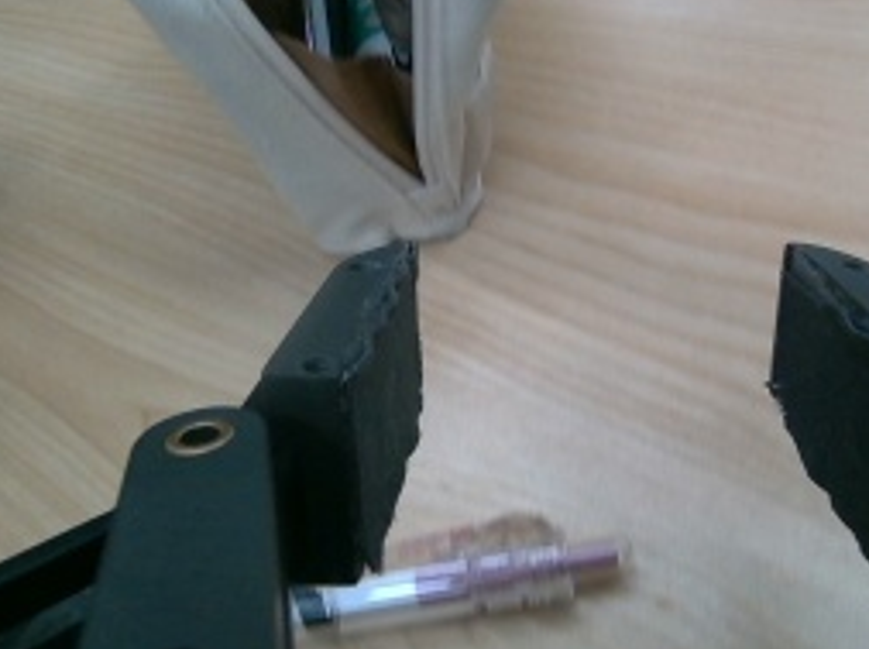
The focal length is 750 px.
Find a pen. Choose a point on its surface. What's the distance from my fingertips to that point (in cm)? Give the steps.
Where the fingertips would meet: at (596, 297), depth ≈ 11.2 cm
Pen: at (475, 578), depth ≈ 13.4 cm
Forward = object depth - fingertip depth = 13.4 - 11.2 = 2.2 cm
Right of the fingertips ≈ -2.0 cm
Down from the fingertips ≈ 5.2 cm
Straight-line distance = sqrt(forward^2 + right^2 + down^2) = sqrt(2.2^2 + (-2.0)^2 + 5.2^2) = 6.0 cm
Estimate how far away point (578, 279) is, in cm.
18.6
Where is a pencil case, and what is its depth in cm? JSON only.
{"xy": [310, 132], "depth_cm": 16.9}
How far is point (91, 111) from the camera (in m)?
0.283
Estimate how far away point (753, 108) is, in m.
0.218
